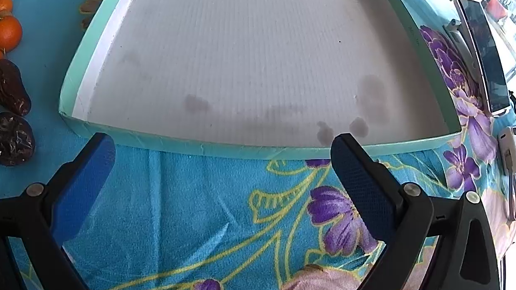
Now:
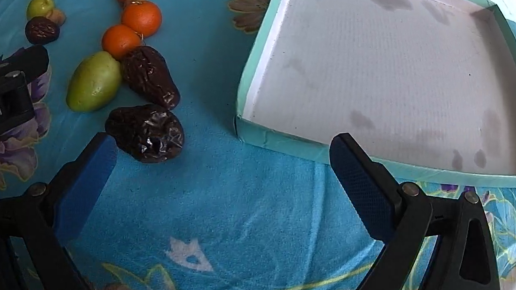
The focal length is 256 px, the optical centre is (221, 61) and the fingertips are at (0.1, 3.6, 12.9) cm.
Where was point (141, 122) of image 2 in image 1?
out of view
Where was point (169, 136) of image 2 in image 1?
[17, 138]
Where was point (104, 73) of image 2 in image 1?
out of view
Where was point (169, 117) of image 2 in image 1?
[16, 121]
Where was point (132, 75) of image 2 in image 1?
out of view
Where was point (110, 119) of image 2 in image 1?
out of view
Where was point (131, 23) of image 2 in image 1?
out of view
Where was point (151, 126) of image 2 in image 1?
[2, 131]
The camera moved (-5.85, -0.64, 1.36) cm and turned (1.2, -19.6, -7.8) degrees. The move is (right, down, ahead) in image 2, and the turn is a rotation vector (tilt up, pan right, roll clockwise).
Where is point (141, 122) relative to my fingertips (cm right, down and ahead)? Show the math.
Match in image 1: out of view, so can't triangulate
Estimated depth: about 14.1 cm
Right of the camera: about -4.6 cm
Down from the camera: about 3.5 cm
From the fingertips = (right, down, depth) - fingertips = (-4.6, 3.5, 14.1) - (0.1, 3.6, 12.9) = (-4.7, -0.1, 1.2) cm
If I closed now, would that point be between the fingertips? maybe
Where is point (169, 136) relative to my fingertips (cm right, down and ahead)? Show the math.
Match in image 1: (17, 138)
Lens distortion: too large to triangulate
Estimated depth: about 14.3 cm
Right of the camera: about -3.0 cm
Down from the camera: about 4.4 cm
From the fingertips = (right, down, depth) - fingertips = (-3.0, 4.4, 14.3) - (0.1, 3.6, 12.9) = (-3.1, 0.8, 1.4) cm
If I closed now, would that point be between the fingertips? maybe
